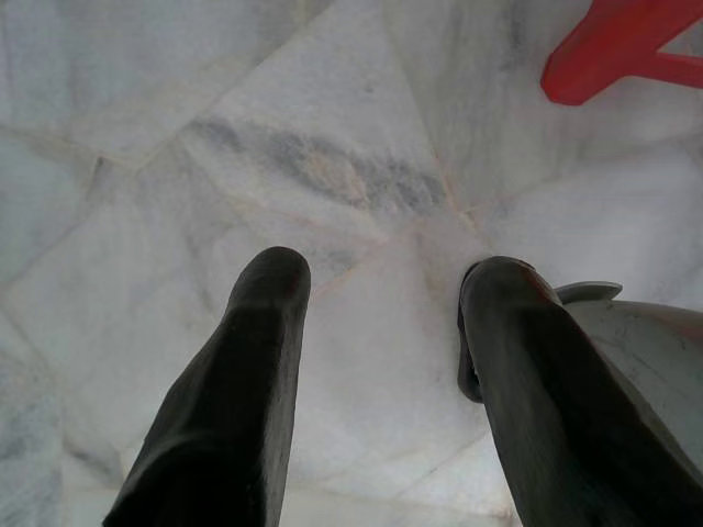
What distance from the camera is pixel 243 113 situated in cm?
66.5

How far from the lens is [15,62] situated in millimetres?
699

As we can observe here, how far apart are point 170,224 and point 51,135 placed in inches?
9.54

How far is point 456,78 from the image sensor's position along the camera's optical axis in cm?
63.6

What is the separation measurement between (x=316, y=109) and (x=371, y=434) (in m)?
0.489

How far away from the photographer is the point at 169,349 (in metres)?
0.691

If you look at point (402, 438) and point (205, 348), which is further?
point (402, 438)

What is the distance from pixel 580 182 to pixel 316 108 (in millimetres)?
395

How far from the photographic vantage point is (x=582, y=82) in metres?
0.564

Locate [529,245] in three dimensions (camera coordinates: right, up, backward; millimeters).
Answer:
(253, 24, -635)

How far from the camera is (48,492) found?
72.0 cm

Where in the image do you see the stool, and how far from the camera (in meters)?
[627, 43], 0.473 meters

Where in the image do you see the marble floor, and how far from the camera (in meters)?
(328,165), 0.655 meters

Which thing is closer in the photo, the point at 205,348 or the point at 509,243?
the point at 205,348

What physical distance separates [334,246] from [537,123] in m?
0.341

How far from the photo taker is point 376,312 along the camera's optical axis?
0.656 metres

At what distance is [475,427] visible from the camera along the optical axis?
64.8 cm

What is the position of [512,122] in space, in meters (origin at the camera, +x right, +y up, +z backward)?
(0.227, 0.200, -0.632)
